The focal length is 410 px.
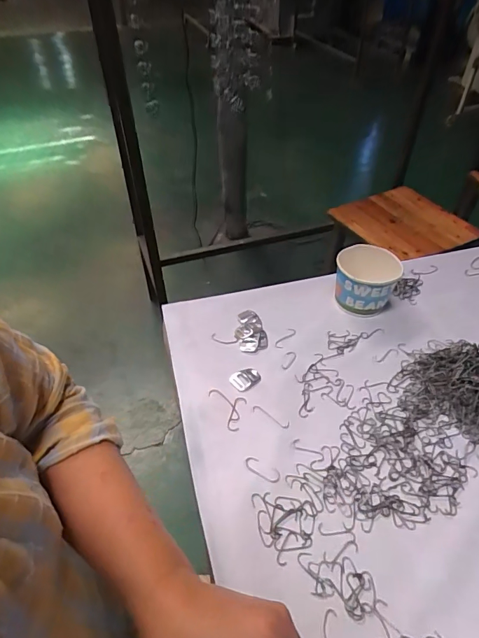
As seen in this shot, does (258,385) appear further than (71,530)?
Yes

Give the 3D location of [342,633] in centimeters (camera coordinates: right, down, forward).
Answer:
(8.9, 27.4, 36.1)

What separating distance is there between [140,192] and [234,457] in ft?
3.094

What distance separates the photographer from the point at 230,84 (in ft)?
3.753

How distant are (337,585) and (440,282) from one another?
501 millimetres

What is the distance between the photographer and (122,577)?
0.873 ft

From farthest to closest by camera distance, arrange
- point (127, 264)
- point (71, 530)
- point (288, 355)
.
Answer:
point (127, 264) → point (288, 355) → point (71, 530)

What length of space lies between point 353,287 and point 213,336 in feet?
0.707

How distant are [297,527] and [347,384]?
0.196 meters

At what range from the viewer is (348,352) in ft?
1.944

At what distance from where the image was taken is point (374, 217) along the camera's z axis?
1125 mm

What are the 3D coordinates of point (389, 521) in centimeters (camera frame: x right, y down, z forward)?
(15.5, 20.9, 42.7)

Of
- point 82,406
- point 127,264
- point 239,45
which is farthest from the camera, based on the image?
point 127,264

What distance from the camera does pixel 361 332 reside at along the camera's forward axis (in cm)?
61.0

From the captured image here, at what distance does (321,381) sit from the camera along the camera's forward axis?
1.811ft

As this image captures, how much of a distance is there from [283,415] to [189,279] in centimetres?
144.7

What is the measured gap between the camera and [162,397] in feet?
4.905

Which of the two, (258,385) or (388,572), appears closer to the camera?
(388,572)

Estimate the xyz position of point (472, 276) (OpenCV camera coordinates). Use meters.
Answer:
(0.394, -0.072, 0.702)

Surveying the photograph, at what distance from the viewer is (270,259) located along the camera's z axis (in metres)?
1.805

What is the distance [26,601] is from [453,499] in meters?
0.407

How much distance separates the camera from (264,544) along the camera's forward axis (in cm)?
41.3

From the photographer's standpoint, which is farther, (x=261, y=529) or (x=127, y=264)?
(x=127, y=264)
